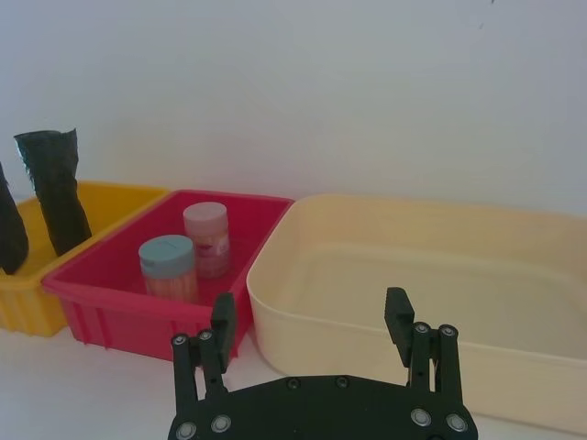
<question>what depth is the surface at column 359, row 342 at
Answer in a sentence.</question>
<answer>The surface at column 359, row 342 is at a depth of 9.4 inches.</answer>
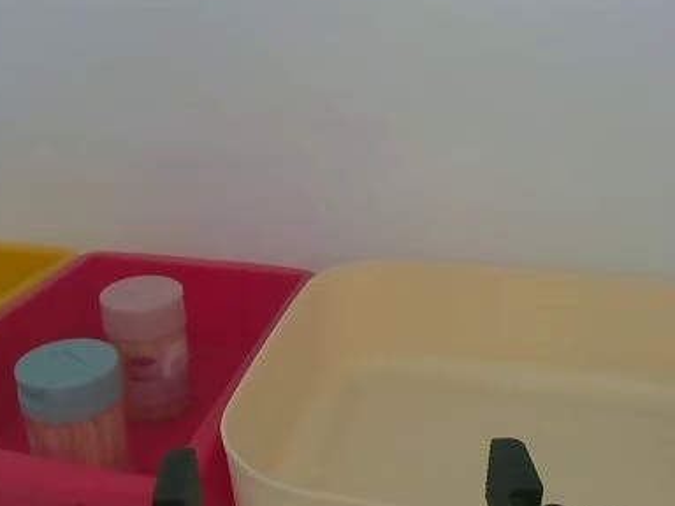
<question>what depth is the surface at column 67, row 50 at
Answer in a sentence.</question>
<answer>The surface at column 67, row 50 is at a depth of 19.5 inches.</answer>
